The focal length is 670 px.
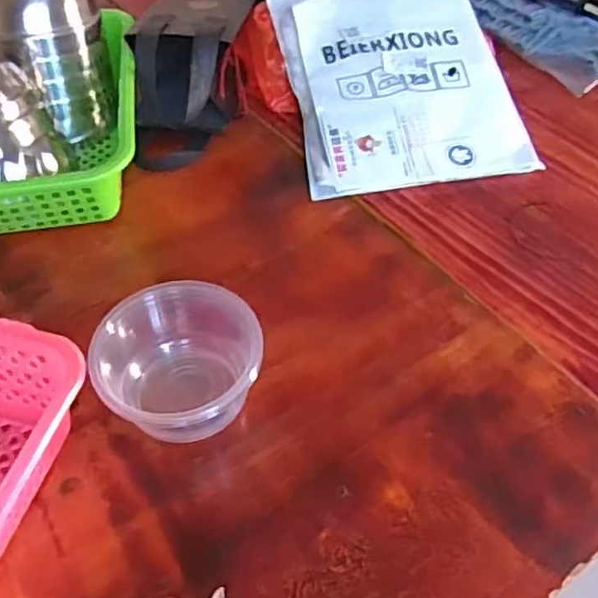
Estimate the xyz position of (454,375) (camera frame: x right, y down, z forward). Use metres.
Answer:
(0.118, 0.058, 0.509)

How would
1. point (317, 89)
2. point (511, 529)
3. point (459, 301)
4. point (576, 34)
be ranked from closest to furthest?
point (511, 529) → point (459, 301) → point (317, 89) → point (576, 34)

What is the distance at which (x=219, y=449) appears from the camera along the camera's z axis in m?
0.48

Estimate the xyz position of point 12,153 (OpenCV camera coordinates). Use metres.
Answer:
(-0.254, -0.129, 0.584)

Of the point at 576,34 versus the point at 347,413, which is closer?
the point at 347,413

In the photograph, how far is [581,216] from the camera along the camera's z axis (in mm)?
623

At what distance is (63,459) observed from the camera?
0.47 meters

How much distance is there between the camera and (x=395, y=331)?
0.53m

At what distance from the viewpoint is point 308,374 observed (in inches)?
20.17

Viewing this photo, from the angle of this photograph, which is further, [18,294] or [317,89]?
[317,89]

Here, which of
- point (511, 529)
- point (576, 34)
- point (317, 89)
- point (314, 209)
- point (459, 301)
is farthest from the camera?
point (576, 34)

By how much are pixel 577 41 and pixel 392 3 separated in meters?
0.22

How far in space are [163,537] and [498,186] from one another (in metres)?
0.44

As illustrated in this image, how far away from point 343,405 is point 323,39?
420 millimetres

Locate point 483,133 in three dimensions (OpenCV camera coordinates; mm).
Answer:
(184, -165, 668)

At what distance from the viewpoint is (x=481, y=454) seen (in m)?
0.47

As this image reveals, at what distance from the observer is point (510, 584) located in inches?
15.98

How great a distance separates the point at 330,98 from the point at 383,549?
0.45 metres

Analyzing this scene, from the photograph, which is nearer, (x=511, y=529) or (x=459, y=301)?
(x=511, y=529)

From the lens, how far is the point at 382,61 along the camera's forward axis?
2.297ft

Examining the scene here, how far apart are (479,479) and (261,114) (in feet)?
1.46

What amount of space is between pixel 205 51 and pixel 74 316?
28.9 cm

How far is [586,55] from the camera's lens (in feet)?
2.52
